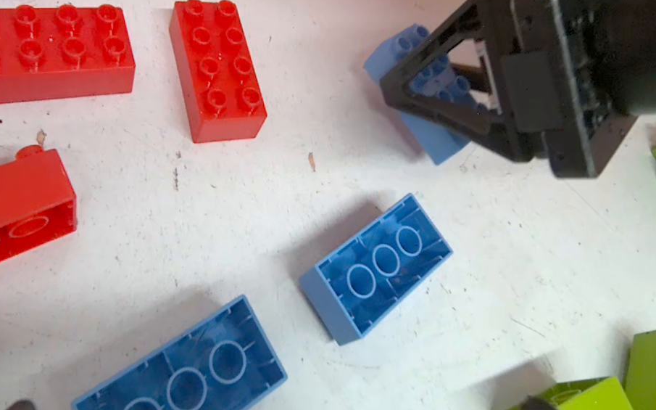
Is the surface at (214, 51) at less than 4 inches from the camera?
nope
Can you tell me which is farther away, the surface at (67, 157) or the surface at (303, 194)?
surface at (303, 194)
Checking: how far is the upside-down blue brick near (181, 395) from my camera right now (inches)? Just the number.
6.6
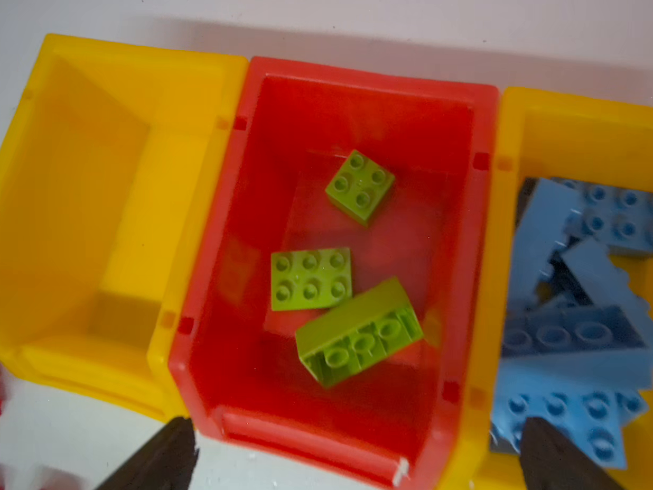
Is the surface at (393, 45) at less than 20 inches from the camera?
yep
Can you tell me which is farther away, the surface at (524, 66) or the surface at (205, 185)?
surface at (524, 66)
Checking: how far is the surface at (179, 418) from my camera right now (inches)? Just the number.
3.8
